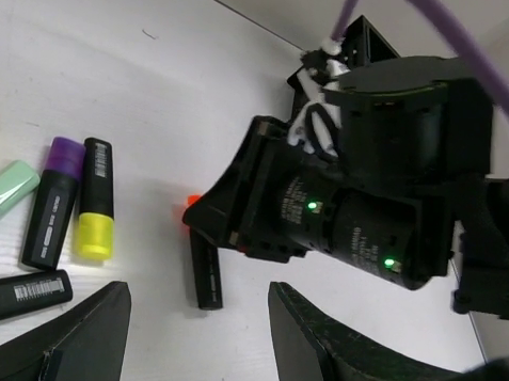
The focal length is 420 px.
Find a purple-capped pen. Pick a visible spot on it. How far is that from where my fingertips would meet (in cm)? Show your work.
Where the fingertips would meet: pixel (197, 289), depth ≈ 14.9 cm
Purple-capped pen: pixel (58, 189), depth ≈ 30.5 cm
Forward = object depth − fingertip depth = 30.5 − 14.9 = 15.6 cm
Right of the fingertips ≈ -10.9 cm
Down from the fingertips ≈ -5.6 cm
Total distance = √(forward² + right² + down²) = √(15.6² + (-10.9)² + (-5.6)²) = 19.8 cm
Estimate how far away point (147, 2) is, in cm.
47.0
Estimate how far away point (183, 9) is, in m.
0.51
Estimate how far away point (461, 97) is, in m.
0.18
